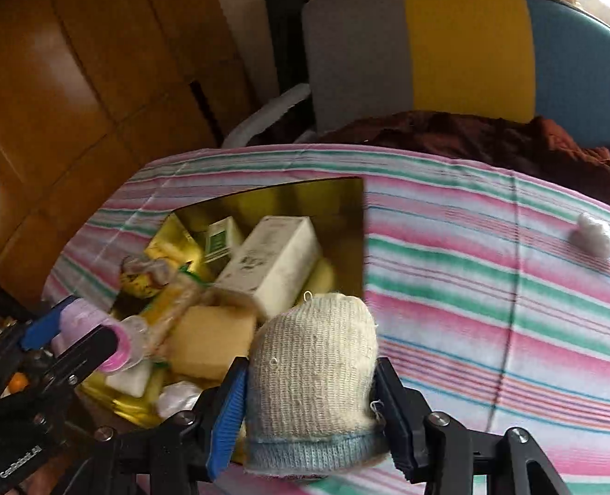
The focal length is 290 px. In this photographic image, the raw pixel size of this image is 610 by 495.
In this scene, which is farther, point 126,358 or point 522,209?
point 522,209

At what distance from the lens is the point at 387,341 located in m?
0.217

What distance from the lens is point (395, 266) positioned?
10.55 inches

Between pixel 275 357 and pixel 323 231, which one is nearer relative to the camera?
pixel 275 357

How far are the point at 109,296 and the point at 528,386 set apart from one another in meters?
0.546

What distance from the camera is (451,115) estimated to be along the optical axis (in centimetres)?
51.7

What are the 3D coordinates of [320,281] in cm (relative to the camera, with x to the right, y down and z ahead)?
(1.5, 3.3, 27.9)

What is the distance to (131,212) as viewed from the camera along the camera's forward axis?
0.573 metres

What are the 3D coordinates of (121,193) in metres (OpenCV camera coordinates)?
(-0.533, -0.177, 0.705)

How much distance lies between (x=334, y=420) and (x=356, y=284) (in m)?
0.190

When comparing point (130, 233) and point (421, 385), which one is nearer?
point (421, 385)

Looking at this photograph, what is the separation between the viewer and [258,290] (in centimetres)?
22.1

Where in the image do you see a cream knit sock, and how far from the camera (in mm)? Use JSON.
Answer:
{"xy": [313, 367], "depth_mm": 92}

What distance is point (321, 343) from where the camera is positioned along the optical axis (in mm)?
98

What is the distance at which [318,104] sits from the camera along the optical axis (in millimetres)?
964

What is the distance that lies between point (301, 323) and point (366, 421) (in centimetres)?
4.4

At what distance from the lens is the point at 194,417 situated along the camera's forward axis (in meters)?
0.070

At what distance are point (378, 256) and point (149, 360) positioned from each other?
25.8cm
